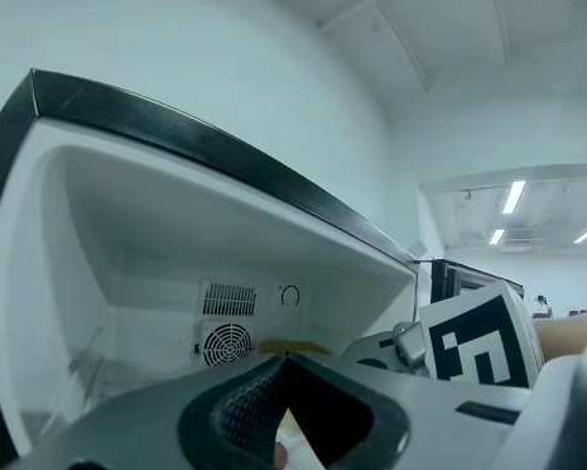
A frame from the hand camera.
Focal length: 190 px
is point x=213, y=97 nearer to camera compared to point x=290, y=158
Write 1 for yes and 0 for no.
1
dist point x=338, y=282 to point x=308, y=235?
25.5 cm
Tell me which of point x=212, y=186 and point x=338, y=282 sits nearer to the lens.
point x=212, y=186
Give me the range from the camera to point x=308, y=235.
11.9 cm
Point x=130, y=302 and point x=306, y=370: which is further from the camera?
point x=130, y=302
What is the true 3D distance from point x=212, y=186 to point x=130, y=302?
22.6 cm
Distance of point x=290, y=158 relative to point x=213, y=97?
35.0 cm
